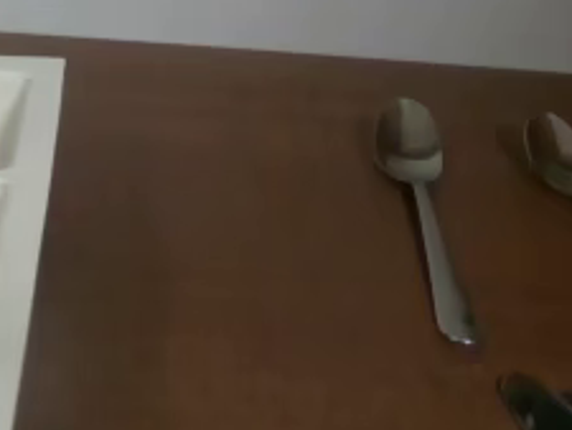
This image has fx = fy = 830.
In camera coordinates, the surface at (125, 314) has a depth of 0.36m.
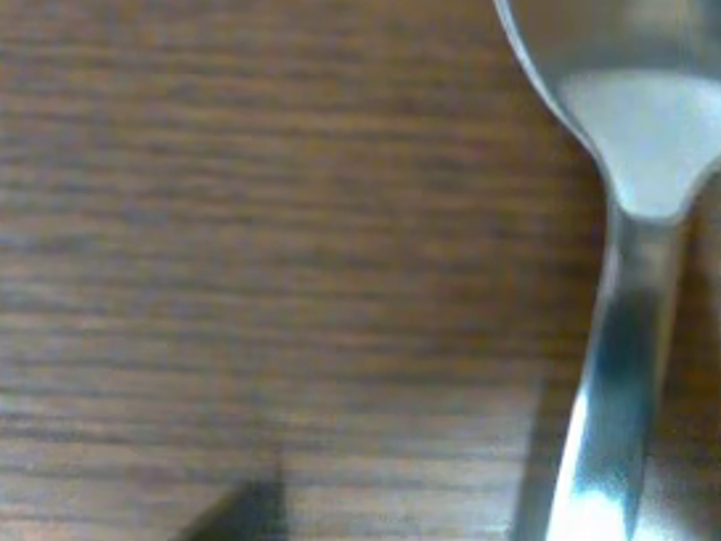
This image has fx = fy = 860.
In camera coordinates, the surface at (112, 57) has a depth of 0.09m.
